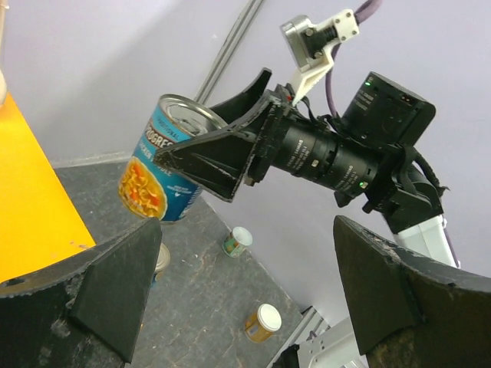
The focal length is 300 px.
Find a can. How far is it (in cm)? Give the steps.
Pixel: (263, 323)
Edges: (248, 338), (277, 309)
Size in the image = sqrt((277 - 248)^2 + (338 - 309)^2) = 41 px
True size ≈ 9.6 cm
Distance = focal length * true size / size in the image = 300 * 9.6 / 41 = 70.2 cm
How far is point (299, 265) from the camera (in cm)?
92.8
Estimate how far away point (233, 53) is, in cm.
93.0
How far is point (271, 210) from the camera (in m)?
0.95
